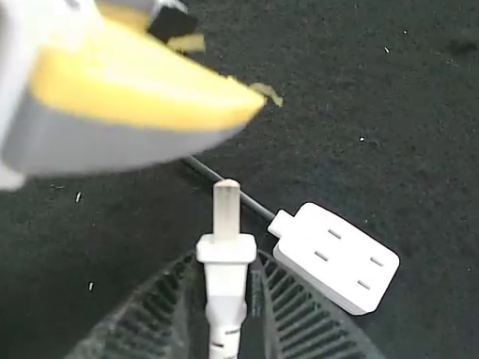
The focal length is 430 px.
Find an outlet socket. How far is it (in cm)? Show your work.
Pixel: (338, 258)
Edges: (273, 217), (385, 291)
Size in the image = sqrt((385 - 273)**2 + (291 - 217)**2) = 134 px
True size ~ 5.7 cm
Distance from the camera = focal length * true size / size in the image = 430 * 5.7 / 134 = 18.3 cm
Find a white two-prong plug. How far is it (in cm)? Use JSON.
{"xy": [222, 299], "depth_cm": 11.8}
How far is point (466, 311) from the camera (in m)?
0.205
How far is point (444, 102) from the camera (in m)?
0.245
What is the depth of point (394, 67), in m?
0.246
